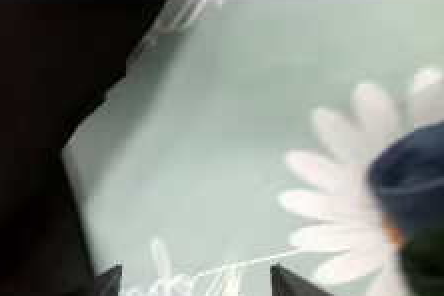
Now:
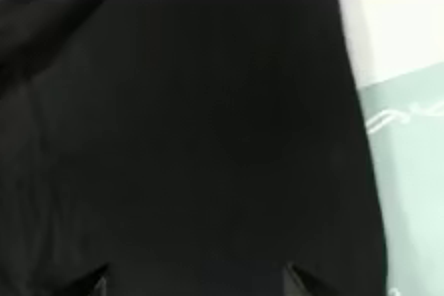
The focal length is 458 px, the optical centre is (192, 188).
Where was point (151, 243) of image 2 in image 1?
out of view
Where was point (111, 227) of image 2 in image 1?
out of view
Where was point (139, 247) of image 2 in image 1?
out of view
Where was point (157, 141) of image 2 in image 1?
out of view
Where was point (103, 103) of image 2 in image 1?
out of view
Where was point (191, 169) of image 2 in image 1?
out of view
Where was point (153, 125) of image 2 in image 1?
out of view
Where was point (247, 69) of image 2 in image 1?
out of view
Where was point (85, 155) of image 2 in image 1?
out of view
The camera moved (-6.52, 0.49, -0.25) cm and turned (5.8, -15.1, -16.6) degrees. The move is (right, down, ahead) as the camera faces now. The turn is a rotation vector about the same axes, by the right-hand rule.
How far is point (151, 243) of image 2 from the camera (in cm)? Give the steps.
Match in image 1: out of view, so can't triangulate
Depth by eye ≈ 29.9 cm
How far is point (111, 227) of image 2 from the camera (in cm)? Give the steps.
Match in image 1: out of view, so can't triangulate
Depth by eye ≈ 30.6 cm
